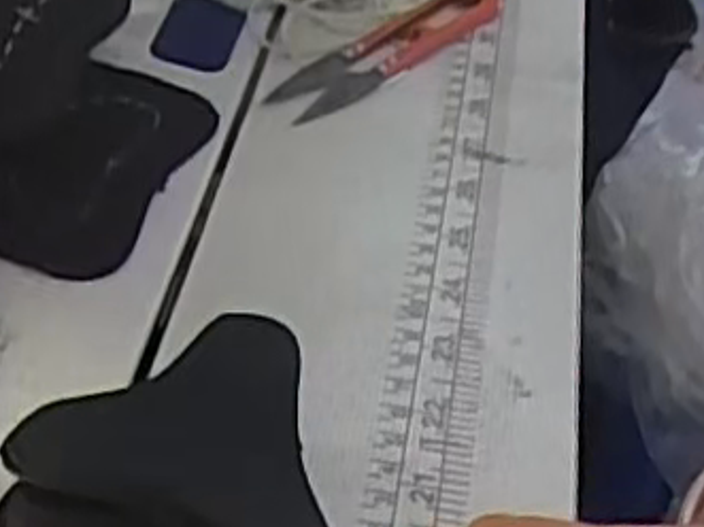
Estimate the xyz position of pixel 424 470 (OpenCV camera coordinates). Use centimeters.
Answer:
(1.9, 5.3, 32.6)

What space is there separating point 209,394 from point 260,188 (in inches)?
5.37

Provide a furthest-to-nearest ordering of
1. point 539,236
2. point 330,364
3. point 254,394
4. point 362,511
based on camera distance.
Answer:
point 539,236, point 330,364, point 362,511, point 254,394

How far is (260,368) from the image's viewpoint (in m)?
0.292

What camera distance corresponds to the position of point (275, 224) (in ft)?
1.305

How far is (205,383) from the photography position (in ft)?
0.943

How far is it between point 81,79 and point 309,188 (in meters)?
0.087

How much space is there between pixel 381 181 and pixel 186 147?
0.066 meters

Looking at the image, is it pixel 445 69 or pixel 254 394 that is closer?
pixel 254 394

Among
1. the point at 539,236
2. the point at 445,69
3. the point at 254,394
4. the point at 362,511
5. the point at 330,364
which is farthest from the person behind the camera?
the point at 445,69

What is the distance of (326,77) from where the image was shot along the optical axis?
1.554 feet

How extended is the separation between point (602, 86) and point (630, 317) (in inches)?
4.63

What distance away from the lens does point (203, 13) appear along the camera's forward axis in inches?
19.90

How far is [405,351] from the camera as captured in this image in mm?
361

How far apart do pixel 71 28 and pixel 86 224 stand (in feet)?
0.287

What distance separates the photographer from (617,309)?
655 mm

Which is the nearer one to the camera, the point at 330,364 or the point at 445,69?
the point at 330,364

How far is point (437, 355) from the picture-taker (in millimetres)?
361

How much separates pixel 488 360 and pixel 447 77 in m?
0.161

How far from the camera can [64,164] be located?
0.387 meters

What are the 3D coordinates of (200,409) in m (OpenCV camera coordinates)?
(-0.033, 0.032, 0.278)

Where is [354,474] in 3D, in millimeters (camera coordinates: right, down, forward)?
(1, 54, 322)

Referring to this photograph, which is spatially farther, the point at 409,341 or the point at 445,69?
the point at 445,69
